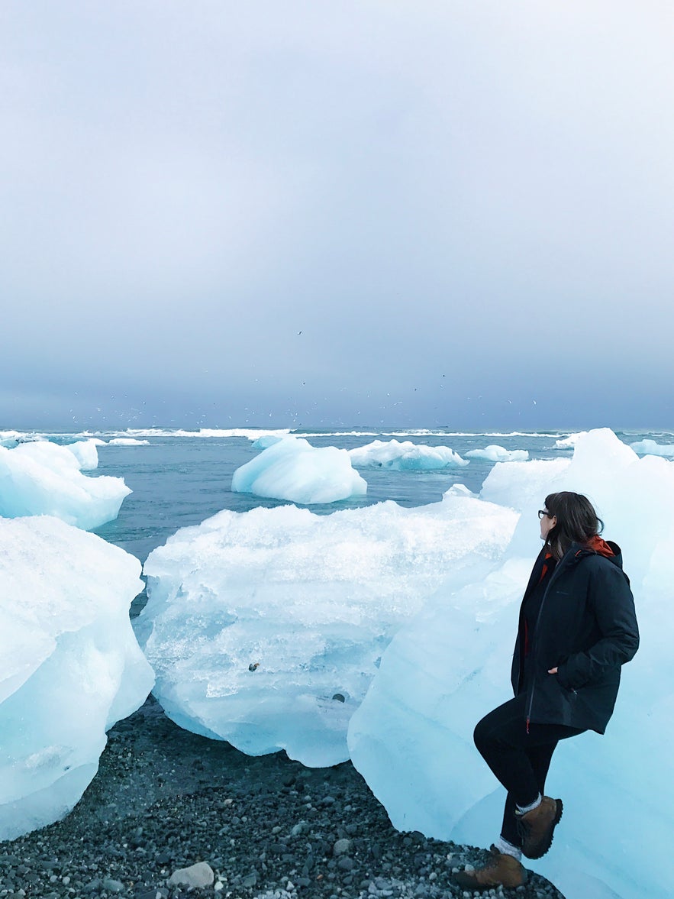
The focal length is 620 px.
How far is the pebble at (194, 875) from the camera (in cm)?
298.8
